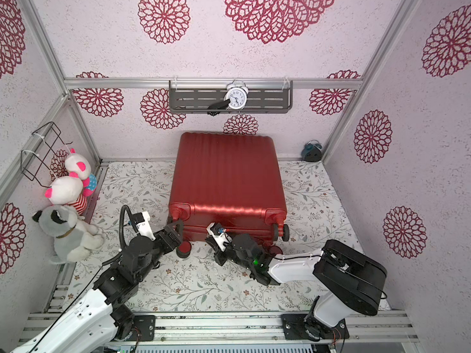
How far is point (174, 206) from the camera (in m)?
0.776
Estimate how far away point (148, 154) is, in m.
1.265
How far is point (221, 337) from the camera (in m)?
0.748
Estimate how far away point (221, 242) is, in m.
0.761
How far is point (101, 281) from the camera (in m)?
0.558
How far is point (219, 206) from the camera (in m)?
0.771
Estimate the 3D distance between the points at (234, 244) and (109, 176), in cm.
75.8
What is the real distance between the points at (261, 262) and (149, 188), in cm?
63.2
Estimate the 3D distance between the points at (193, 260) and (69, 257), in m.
0.452
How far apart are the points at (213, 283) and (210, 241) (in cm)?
16.0
